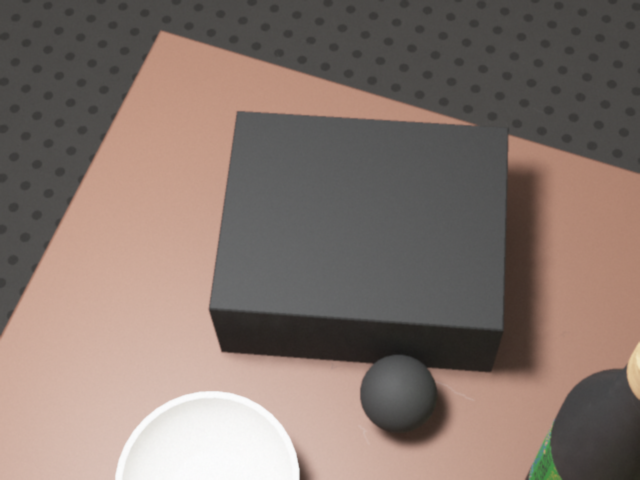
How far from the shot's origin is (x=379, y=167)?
66.1 cm

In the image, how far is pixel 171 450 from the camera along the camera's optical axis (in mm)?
650

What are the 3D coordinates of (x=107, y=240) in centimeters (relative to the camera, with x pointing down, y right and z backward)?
(0.0, -13.0, -72.1)

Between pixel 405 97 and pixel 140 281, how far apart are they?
81.9 cm

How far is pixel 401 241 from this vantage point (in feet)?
2.10

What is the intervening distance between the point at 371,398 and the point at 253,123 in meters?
0.17

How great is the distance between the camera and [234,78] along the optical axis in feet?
2.52

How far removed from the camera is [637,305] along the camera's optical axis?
2.268 ft

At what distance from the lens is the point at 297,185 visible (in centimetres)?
65.7

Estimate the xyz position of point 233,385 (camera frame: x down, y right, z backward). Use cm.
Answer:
(8.4, -5.0, -67.8)

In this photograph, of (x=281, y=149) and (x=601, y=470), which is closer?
(x=601, y=470)

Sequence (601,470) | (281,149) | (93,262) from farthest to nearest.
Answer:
(93,262) → (281,149) → (601,470)

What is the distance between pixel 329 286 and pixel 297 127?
101 mm

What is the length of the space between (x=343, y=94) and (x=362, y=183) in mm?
122

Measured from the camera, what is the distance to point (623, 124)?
1445 mm

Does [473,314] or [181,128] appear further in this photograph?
[181,128]

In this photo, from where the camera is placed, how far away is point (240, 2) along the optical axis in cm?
154.3
